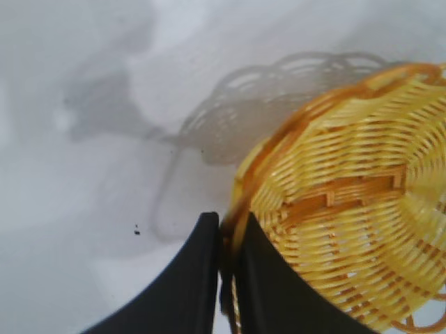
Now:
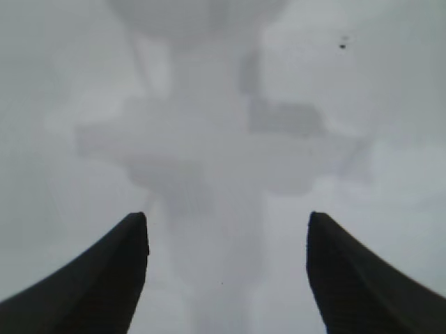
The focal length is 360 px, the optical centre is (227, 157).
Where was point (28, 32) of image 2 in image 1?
out of view
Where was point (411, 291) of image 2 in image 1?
on the gripper
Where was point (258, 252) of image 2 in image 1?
out of view
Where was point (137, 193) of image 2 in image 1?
out of view
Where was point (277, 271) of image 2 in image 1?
out of view
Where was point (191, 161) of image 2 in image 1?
out of view
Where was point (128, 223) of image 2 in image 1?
on the gripper
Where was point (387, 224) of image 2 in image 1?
out of view
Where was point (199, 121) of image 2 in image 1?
out of view
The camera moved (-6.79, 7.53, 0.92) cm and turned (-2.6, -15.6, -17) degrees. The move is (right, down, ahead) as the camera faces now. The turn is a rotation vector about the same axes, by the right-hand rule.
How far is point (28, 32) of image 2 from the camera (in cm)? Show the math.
In image 1: out of view, so can't triangulate
Depth ≈ 19.0 cm
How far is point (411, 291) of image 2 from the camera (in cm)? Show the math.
In image 1: it moves with the camera, so can't triangulate
Depth ≈ 7.7 cm
